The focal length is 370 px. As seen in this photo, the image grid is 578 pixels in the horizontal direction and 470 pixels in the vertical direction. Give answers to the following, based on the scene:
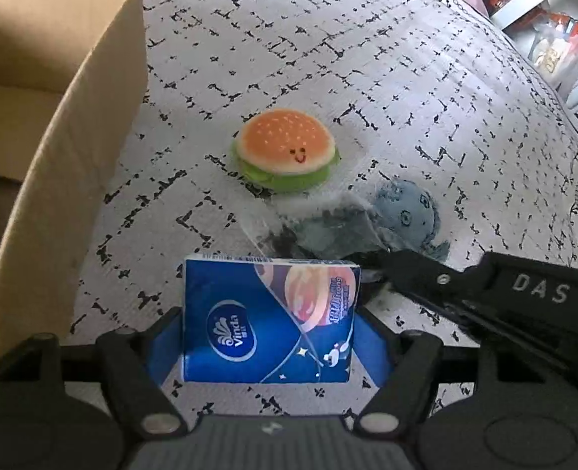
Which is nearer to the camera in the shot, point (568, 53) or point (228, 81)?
point (228, 81)

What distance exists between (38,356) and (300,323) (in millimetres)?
89

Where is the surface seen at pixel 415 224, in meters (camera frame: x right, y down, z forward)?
(0.080, -0.006, 0.227)

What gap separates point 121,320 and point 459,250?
0.230 metres

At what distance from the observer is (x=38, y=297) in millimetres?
107

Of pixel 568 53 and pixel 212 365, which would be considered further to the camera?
pixel 568 53

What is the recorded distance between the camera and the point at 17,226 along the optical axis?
8.5 cm

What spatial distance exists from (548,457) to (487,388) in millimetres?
24

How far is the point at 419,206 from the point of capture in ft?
0.764

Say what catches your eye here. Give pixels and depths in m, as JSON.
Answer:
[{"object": "blue denim plush", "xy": [407, 207], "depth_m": 0.228}, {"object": "open cardboard box", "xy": [74, 117], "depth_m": 0.110}, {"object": "burger plush", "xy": [285, 155], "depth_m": 0.201}, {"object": "blue Vinda tissue pack", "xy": [269, 317], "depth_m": 0.131}]

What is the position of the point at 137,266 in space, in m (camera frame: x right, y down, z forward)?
(-0.078, 0.017, 0.182)

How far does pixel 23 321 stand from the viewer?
0.096 metres

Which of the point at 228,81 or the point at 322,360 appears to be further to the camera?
the point at 228,81

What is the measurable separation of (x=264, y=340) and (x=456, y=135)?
26.9 centimetres

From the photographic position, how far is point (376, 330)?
117 mm

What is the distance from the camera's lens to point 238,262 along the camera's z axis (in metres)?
0.132

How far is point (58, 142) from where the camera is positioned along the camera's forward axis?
0.102 meters

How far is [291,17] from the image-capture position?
0.958ft
